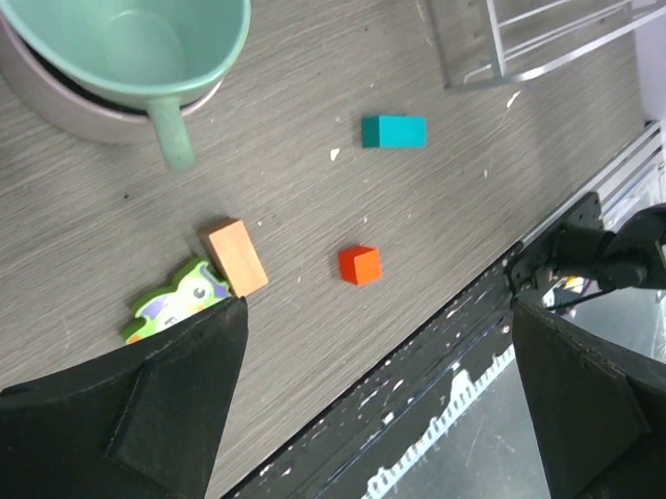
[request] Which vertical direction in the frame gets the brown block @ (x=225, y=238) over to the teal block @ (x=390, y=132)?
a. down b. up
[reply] b.
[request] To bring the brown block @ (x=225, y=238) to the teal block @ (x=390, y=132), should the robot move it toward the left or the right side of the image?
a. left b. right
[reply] b.
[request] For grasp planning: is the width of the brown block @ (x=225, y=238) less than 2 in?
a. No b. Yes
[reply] b.
